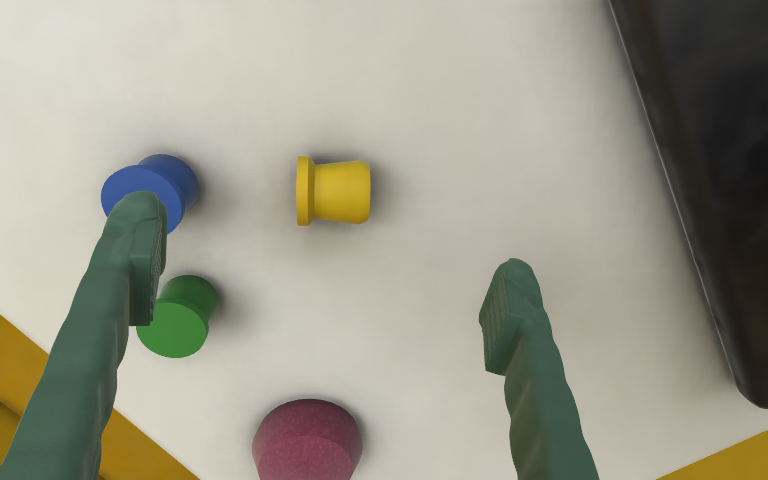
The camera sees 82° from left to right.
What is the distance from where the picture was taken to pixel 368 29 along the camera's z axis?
20.7 cm

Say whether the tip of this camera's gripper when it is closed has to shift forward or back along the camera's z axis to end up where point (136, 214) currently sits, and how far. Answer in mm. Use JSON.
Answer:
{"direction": "back", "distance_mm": 33}

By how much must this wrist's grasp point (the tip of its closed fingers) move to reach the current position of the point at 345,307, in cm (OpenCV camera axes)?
(-0.5, 3.2, 9.2)

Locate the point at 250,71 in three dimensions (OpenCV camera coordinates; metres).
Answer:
(-0.063, -0.080, 0.210)

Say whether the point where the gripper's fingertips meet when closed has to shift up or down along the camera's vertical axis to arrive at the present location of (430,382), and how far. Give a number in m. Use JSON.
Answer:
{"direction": "down", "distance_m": 0.086}

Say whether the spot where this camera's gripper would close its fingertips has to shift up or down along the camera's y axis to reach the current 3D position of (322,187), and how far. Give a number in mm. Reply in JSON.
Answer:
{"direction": "up", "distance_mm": 33}

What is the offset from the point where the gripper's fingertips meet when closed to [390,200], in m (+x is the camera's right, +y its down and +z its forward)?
(0.022, -0.030, 0.066)

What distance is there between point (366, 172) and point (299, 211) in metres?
0.036

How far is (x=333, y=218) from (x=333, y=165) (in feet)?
0.083

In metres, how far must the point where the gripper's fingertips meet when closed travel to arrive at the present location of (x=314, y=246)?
0.077

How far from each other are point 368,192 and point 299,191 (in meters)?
0.032

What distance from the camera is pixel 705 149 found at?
0.212 meters

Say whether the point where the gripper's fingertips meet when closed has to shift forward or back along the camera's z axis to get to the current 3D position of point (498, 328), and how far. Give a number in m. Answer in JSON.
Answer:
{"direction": "back", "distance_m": 0.024}

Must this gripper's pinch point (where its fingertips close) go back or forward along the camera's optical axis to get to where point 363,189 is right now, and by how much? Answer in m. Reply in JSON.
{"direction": "forward", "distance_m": 0.031}

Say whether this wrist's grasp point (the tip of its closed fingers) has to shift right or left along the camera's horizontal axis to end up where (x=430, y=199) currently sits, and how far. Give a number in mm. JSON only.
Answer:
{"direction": "right", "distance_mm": 44}

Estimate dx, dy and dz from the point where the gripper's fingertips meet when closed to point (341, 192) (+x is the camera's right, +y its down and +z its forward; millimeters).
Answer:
(-1, -31, 31)

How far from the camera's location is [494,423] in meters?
0.316

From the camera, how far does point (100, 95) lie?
0.687 feet

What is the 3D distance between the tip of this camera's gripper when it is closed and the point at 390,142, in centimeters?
8.3

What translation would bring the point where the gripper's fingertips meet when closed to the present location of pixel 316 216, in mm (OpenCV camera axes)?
(-14, -20, 39)
